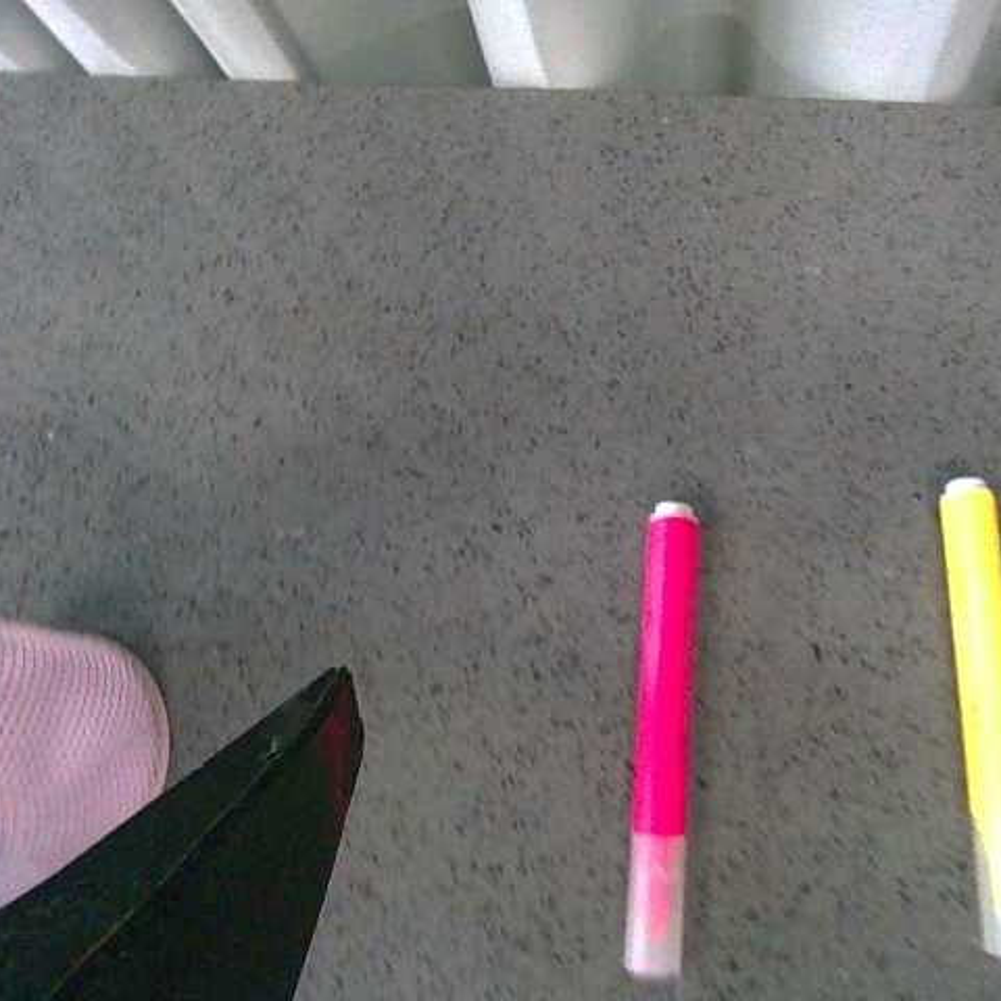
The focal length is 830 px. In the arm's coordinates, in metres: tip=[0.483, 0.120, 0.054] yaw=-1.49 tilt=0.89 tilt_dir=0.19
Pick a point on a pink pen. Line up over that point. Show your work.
Pink pen: at (666, 710)
Where the gripper would land: (707, 770)
Gap right in the picture ~ -0.011 m
Gap up in the picture ~ 0.016 m
Picture right, in the arm's axes = (cos(yaw), sin(yaw)) = (cos(-1.49), sin(-1.49)) = (0.081, -0.997)
Picture up, in the arm's axes = (-sin(yaw), cos(yaw)) = (0.997, 0.081)
Move = gap right * picture right + gap up * picture up = -0.011 * (0.081, -0.997) + 0.016 * (0.997, 0.081) = (0.015, 0.012) m
Goal = tip + move = (0.483, 0.120) + (0.015, 0.012) = (0.498, 0.132) m
Distance to move = sqrt(0.015**2 + 0.012**2) = 0.019 m
Lined up before the move (within 0.02 m)? 0.019 < 0.02, so yes
